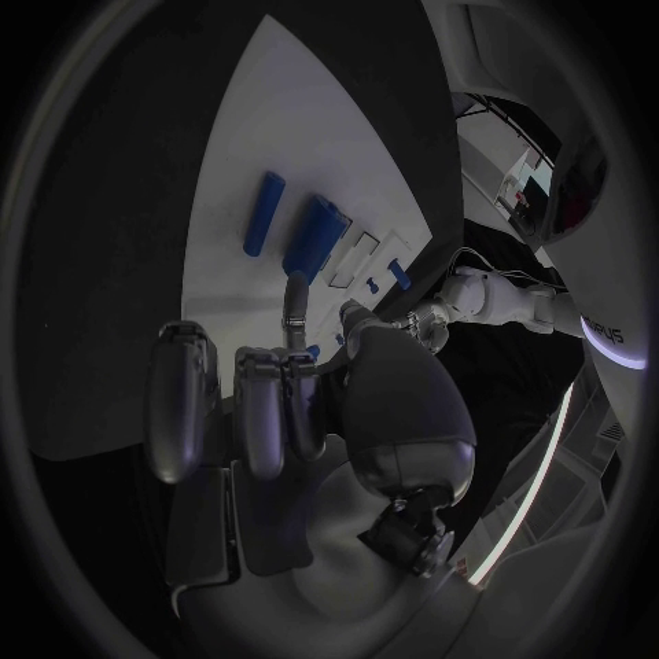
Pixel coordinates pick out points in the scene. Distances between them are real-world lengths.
| straight-line distance point 434,151 to point 386,280 | 204 mm |
| distance from point 376,309 to point 327,242 | 328 mm |
| point 386,280 depth estimate | 338 mm |
| measured depth of point 365,133 | 112 mm |
| depth at point 327,242 | 137 mm |
| point 364,125 ↔ point 412,265 distance | 315 mm |
| point 364,125 observed depth | 105 mm |
